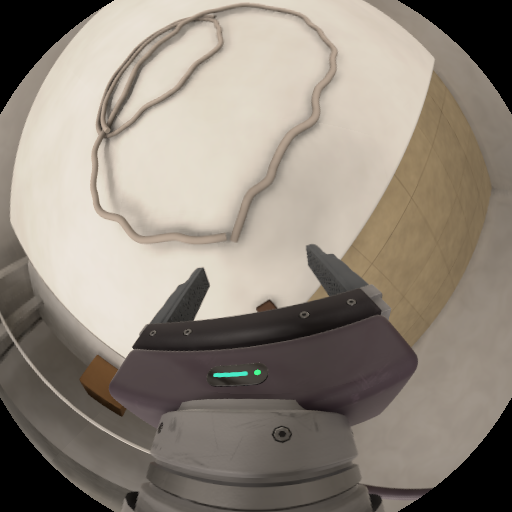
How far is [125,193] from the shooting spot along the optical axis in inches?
8.83

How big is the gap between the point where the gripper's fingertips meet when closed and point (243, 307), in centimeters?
13.4

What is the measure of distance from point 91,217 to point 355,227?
483 mm

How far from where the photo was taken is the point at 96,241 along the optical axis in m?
0.251

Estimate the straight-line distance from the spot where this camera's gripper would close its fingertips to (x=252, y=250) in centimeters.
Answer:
7.6

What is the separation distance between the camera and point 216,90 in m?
0.175

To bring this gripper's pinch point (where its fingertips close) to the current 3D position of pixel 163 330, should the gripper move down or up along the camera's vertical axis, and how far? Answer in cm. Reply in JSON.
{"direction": "down", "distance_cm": 2.5}

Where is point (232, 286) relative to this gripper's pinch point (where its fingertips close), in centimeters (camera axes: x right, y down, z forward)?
(-3.8, 3.8, 9.3)

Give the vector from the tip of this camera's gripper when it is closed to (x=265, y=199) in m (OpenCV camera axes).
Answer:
(0.013, -0.089, 0.048)

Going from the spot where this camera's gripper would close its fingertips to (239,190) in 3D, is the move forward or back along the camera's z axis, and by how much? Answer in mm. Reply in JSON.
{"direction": "forward", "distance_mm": 44}

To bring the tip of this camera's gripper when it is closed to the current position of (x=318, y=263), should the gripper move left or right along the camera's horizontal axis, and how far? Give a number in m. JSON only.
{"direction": "right", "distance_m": 0.052}

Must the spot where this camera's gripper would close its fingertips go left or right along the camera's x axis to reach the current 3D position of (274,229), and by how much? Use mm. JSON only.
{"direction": "right", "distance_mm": 26}

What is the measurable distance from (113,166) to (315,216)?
1.144ft

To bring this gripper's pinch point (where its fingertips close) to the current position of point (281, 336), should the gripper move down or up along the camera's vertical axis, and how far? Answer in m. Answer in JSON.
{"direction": "down", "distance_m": 0.017}

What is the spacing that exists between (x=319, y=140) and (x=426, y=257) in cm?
164.2

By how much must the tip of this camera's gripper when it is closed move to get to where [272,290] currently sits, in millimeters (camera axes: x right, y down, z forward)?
(27, 45, 96)

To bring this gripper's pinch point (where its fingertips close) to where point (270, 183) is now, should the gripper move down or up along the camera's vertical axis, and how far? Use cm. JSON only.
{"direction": "up", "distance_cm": 10.7}

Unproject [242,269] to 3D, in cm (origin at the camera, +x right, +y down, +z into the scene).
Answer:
(-2.1, 2.1, 26.9)

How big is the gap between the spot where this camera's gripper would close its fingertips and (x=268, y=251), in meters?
0.078

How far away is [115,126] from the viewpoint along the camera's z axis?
18.0 centimetres
